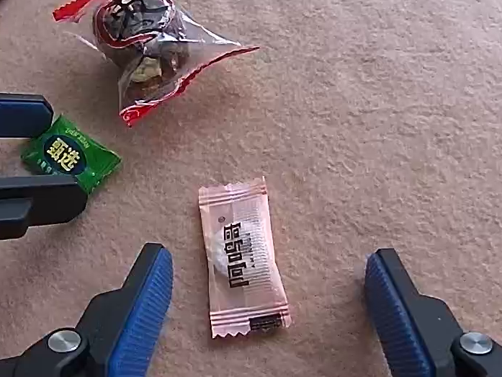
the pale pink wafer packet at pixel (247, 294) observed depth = 12 centimeters.
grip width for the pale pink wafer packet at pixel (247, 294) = 2 centimeters.
